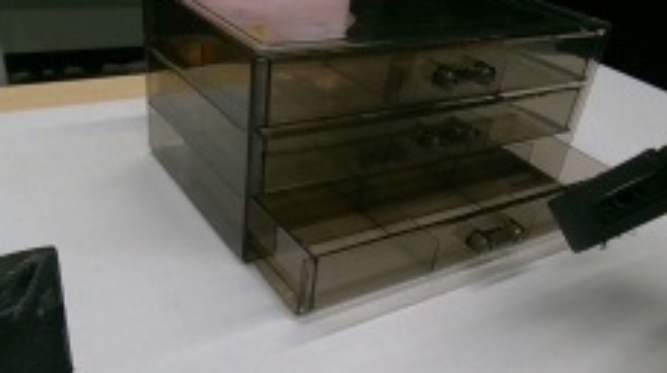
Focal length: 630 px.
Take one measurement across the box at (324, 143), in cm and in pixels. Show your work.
Real size ≈ 25.8 cm
Endpoints: (152, 146), (565, 140)
Apparent size = √((565 - 152)² + (146 - 140)²) = 413 px
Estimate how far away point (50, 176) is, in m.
0.36
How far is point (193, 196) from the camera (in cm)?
34.5
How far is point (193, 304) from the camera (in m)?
0.28
